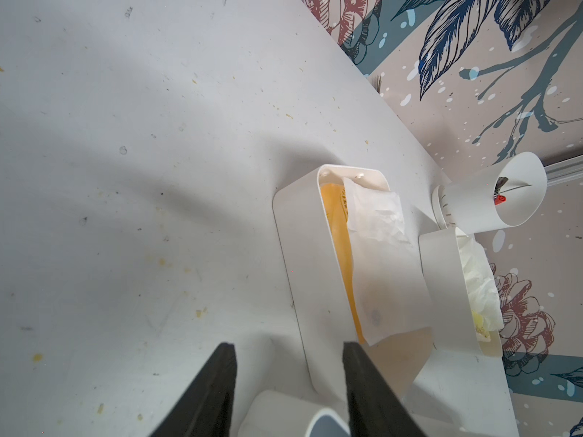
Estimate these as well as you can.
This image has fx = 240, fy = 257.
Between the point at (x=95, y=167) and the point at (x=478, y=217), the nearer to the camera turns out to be the point at (x=95, y=167).
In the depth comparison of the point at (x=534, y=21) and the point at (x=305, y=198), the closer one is the point at (x=305, y=198).
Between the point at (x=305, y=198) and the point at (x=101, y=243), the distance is 137 mm.
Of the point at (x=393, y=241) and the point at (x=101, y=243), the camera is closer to the point at (x=101, y=243).
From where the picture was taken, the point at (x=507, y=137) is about 651 mm away.
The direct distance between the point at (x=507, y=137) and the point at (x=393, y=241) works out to 680 mm.
